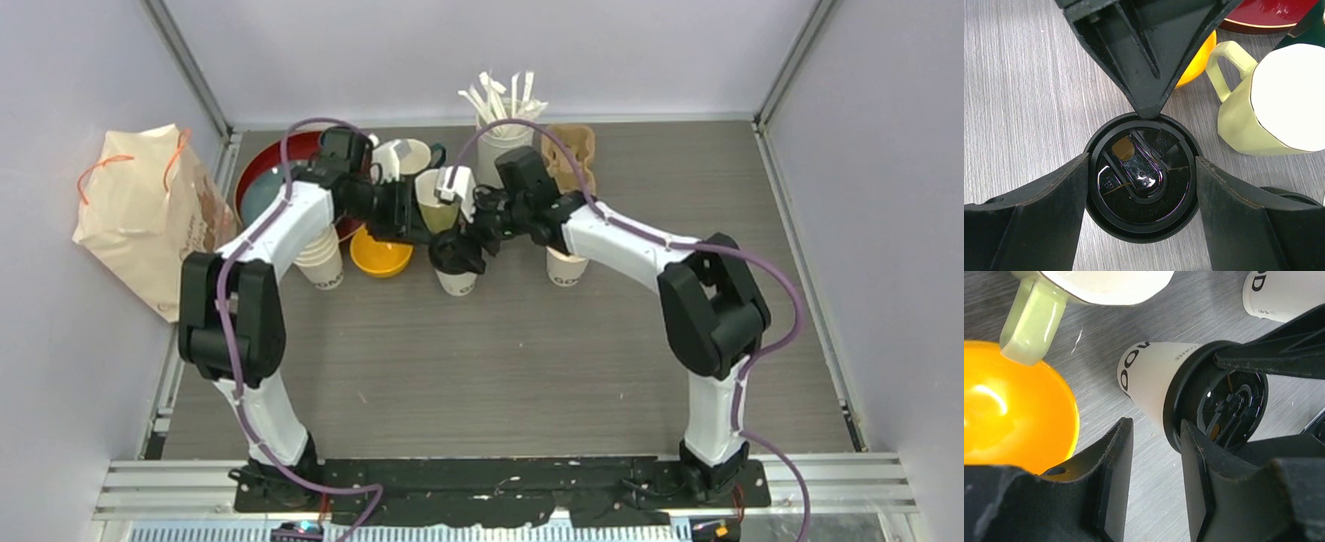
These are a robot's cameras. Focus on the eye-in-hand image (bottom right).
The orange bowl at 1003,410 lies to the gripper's left.
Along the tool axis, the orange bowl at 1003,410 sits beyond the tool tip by 2.2 cm.
